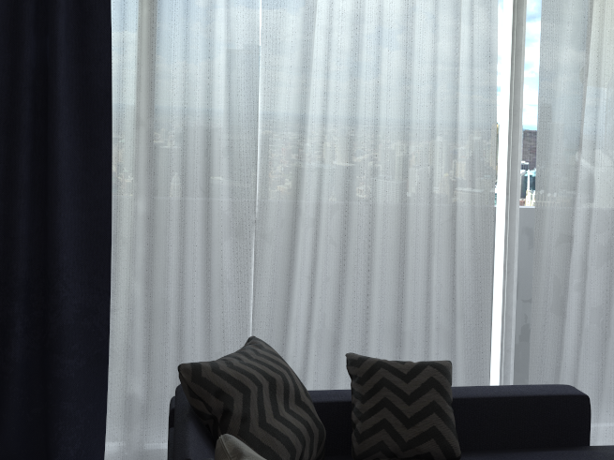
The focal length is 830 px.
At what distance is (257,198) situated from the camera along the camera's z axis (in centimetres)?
365

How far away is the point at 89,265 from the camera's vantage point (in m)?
3.52

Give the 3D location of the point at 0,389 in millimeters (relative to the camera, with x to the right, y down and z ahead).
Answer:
(-1234, 641, 3504)

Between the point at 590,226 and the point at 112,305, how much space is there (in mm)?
2188

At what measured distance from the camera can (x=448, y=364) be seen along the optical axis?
3.15m

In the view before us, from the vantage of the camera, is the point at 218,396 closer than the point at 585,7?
Yes

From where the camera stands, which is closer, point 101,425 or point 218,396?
point 218,396

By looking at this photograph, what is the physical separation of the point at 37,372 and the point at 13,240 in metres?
0.57

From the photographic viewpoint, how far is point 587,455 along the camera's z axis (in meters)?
3.06

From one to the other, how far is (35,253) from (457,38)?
2045mm

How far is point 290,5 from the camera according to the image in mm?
3632

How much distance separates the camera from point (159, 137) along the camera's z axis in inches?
140

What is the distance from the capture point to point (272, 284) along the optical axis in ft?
12.2

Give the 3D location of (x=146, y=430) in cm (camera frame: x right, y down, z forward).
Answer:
(-68, 85, 365)

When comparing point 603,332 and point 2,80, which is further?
point 603,332

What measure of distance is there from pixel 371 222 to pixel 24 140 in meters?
1.49

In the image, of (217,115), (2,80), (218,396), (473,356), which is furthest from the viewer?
(473,356)

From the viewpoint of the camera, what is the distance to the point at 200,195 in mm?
3626

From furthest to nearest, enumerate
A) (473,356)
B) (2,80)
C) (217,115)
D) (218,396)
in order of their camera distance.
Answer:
(473,356) → (217,115) → (2,80) → (218,396)

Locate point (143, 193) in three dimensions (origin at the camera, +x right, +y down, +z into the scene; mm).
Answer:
(-686, -157, 3568)

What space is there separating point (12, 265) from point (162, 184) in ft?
2.21

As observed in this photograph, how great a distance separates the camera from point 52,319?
3483 millimetres

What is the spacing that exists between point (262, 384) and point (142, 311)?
41.0 inches
